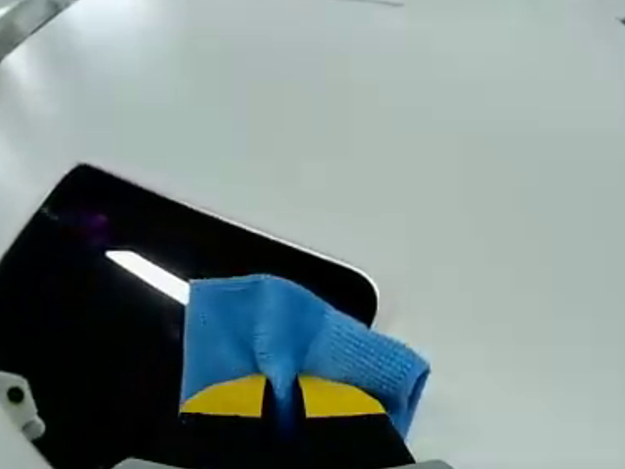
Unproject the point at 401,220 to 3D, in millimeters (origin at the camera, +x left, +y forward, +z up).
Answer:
(-44, 168, 7)

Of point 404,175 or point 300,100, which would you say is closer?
point 404,175

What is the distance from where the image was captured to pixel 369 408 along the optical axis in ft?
0.290

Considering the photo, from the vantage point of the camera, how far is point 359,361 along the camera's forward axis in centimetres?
10.8

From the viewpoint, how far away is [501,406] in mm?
119

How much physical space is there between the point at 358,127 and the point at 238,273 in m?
0.114

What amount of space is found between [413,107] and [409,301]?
5.07 inches

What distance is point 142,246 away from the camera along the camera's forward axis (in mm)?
167

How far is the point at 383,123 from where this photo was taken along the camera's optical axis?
20.4 centimetres

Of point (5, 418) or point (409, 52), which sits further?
point (409, 52)

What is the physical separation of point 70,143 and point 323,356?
0.261 m

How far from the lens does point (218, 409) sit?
3.31 inches

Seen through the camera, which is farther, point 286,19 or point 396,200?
point 286,19

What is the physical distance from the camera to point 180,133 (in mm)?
217

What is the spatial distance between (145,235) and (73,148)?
135 mm

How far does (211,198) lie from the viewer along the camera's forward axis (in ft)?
0.608

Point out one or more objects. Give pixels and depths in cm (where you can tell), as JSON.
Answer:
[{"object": "mirror", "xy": [105, 313]}, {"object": "blue cloth", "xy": [288, 338], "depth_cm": 11.7}]

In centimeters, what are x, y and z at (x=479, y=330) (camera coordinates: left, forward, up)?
(-7.4, 13.7, -4.2)
